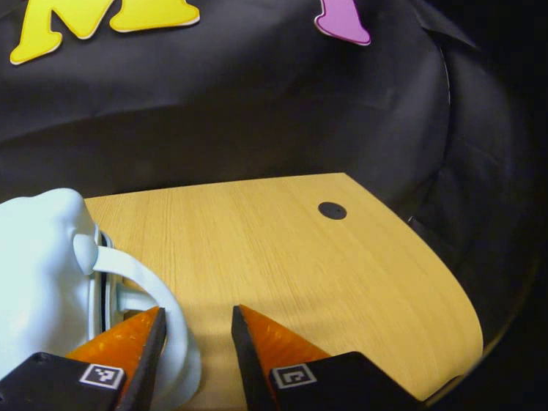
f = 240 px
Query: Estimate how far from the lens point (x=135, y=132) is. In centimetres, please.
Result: 25.4 centimetres
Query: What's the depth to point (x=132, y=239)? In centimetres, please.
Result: 26.0 centimetres
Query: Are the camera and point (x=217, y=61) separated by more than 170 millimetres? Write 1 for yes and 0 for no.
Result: 1
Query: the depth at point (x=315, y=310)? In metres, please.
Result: 0.215 metres
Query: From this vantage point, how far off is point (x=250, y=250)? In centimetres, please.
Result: 27.5 centimetres
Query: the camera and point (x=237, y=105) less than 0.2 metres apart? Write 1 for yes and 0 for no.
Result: 0
